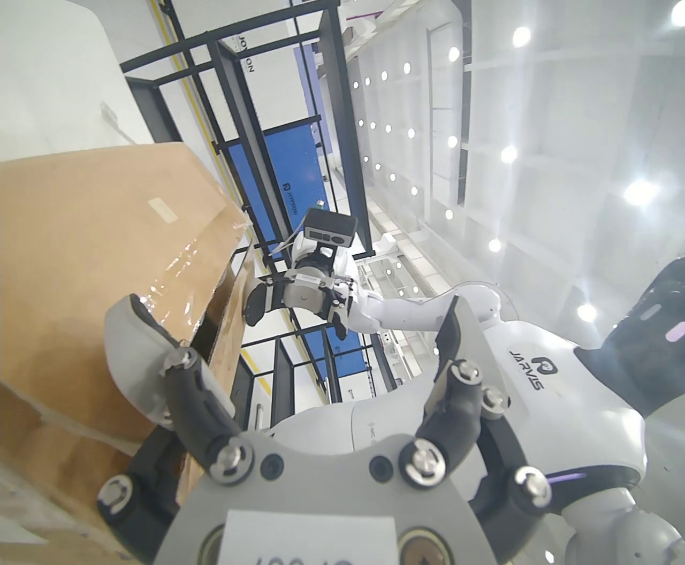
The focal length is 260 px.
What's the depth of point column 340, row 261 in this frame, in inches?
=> 17.3 inches.
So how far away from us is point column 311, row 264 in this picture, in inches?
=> 15.8 inches.
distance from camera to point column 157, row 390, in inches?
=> 3.1 inches.
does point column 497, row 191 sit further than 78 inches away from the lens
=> Yes.
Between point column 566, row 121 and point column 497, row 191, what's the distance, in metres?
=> 1.333 metres.
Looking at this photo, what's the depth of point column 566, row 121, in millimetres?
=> 3489 millimetres.
